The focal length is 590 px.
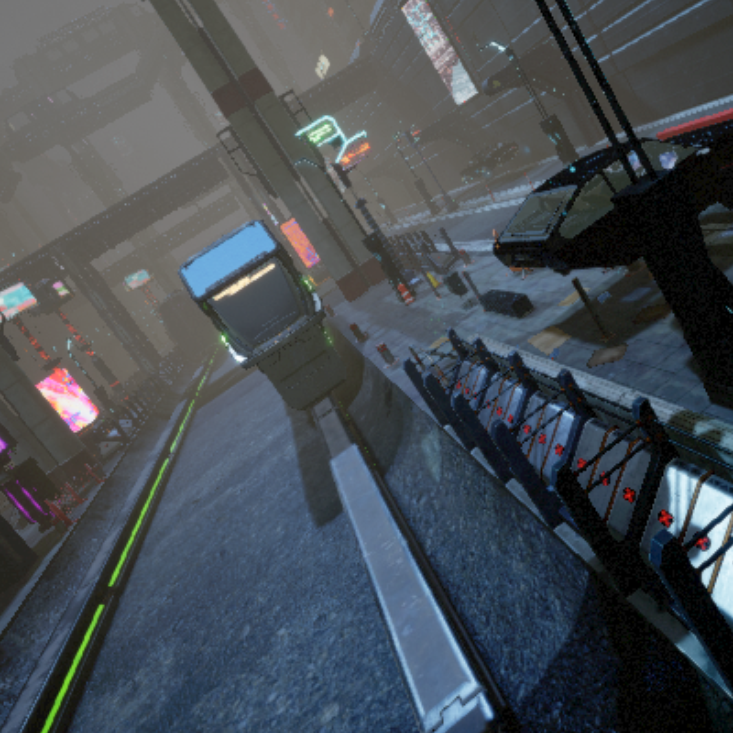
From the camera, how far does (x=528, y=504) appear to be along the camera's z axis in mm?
6531

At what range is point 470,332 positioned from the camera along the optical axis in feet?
41.8

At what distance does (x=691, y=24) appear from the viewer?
16793 millimetres

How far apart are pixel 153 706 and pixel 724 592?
30.3 feet

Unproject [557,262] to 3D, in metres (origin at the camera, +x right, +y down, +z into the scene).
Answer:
(2.53, -1.38, 7.44)

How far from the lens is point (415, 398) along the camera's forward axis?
11.4 metres

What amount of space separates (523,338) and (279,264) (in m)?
8.77

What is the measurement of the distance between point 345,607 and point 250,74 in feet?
68.3

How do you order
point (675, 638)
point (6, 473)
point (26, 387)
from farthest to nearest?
1. point (26, 387)
2. point (6, 473)
3. point (675, 638)

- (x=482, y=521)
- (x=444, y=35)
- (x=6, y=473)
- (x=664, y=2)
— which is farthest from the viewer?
(x=444, y=35)

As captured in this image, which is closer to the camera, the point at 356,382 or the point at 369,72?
the point at 356,382

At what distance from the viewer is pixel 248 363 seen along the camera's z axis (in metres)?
15.6

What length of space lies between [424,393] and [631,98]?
19.2m

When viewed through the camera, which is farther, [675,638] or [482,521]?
[482,521]

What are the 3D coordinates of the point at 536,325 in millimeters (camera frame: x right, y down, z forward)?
(3211, -813, 10811)

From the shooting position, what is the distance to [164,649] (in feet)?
38.0

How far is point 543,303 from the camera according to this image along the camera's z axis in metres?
11.6

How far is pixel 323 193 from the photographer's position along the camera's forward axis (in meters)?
24.1

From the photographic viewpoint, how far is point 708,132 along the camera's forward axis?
7.81m

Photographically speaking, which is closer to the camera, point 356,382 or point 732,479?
point 732,479

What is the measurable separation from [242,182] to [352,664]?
40.4m

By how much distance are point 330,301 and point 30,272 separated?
24.8 m

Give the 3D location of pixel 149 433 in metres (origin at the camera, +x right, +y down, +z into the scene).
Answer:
(-10.25, 2.97, 29.58)
